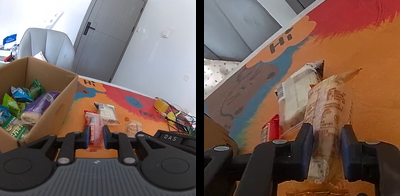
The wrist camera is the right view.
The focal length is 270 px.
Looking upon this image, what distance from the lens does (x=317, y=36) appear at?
1.293 feet

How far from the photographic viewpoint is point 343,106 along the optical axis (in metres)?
0.155

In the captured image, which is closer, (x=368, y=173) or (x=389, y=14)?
(x=368, y=173)

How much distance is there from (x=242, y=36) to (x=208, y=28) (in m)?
0.129

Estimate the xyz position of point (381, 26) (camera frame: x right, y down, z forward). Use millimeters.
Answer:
(94, -84, 302)

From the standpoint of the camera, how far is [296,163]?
99 mm

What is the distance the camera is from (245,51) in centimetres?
95.8

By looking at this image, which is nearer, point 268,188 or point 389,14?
point 268,188

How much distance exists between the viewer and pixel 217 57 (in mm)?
937

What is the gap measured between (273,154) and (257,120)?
0.263 meters

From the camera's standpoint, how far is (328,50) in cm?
34.7

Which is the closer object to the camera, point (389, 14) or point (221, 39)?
point (389, 14)

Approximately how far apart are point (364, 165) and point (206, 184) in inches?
2.18

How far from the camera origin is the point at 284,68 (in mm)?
397

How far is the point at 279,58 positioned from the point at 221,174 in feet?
1.165

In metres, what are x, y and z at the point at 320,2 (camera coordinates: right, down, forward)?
(0.033, -0.175, 0.474)

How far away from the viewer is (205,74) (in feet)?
2.845

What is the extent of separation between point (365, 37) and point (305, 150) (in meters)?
0.230

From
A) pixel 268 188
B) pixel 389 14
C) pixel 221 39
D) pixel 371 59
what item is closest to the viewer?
pixel 268 188

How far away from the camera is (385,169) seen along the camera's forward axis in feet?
0.262

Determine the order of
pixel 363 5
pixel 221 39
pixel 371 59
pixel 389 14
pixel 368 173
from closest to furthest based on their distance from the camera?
1. pixel 368 173
2. pixel 371 59
3. pixel 389 14
4. pixel 363 5
5. pixel 221 39

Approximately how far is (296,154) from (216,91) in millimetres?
468

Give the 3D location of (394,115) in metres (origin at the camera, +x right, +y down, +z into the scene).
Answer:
(0.076, 0.015, 0.213)
